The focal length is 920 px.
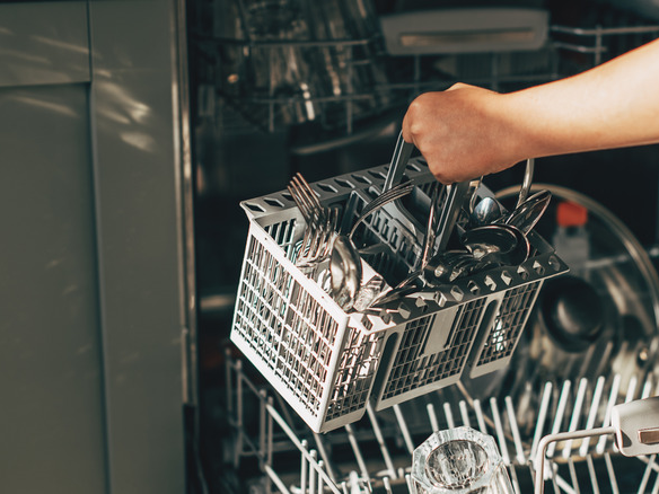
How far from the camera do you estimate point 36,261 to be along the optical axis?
106 centimetres

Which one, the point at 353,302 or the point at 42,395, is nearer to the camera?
the point at 353,302

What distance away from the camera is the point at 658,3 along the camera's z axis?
1273 mm

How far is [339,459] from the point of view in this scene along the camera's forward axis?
124cm

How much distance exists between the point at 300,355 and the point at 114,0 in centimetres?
46

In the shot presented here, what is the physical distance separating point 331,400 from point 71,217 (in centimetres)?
43

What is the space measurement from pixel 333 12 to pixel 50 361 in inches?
23.7

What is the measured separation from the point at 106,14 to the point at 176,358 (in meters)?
0.42

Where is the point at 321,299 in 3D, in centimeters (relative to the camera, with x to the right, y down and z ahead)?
(-1, 4, 77)

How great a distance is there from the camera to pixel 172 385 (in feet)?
3.74

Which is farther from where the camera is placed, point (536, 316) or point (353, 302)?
point (536, 316)

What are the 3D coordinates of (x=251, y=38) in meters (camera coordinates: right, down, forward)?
(-0.10, -0.27, 1.20)

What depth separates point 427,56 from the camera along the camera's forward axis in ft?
4.49

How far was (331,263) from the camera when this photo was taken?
765 millimetres

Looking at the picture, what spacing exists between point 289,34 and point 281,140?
209 millimetres

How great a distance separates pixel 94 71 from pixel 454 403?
27.6 inches

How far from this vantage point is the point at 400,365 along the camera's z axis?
840mm

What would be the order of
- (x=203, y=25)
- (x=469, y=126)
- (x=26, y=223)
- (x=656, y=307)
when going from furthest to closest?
(x=656, y=307) → (x=203, y=25) → (x=26, y=223) → (x=469, y=126)

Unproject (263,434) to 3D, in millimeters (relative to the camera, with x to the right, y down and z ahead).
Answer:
(-80, 228, 1117)

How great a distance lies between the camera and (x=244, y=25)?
3.92ft

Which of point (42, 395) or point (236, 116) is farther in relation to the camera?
point (236, 116)

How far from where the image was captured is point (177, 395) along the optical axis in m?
1.14

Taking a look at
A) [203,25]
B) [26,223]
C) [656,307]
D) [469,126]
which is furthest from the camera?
[656,307]
